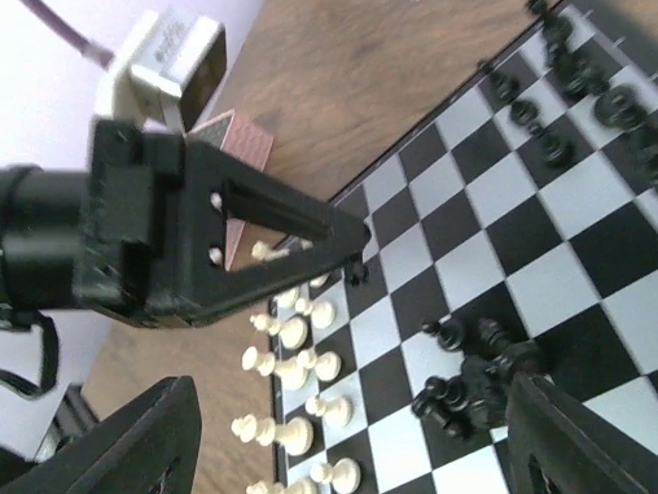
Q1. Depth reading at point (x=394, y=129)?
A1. 14.7 inches.

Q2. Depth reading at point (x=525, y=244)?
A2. 9.1 inches.

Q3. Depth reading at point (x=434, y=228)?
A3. 10.9 inches.

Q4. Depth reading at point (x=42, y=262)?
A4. 7.2 inches.

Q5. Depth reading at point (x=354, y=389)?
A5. 10.8 inches.

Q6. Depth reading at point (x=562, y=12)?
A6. 10.5 inches.

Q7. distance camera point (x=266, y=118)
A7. 22.3 inches.

